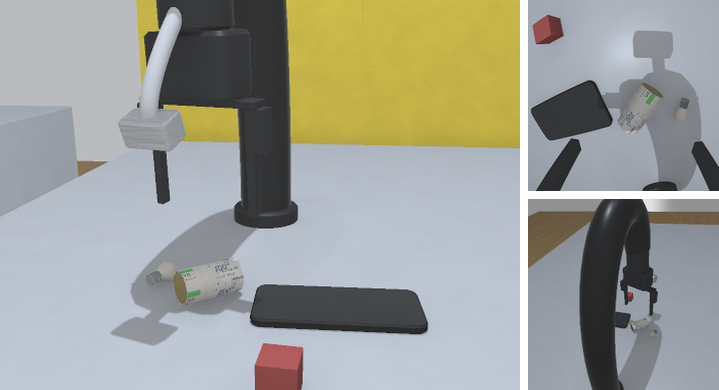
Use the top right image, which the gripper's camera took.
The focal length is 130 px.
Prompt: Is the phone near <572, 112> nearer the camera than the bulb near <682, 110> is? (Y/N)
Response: N

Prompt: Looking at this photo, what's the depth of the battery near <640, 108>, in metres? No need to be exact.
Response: 0.14 m

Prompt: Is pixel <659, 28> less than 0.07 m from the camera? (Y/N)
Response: N

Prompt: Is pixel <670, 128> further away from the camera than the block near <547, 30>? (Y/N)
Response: Y

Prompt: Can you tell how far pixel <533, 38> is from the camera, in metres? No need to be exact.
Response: 0.16 m

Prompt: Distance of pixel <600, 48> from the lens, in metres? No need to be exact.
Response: 0.16 m

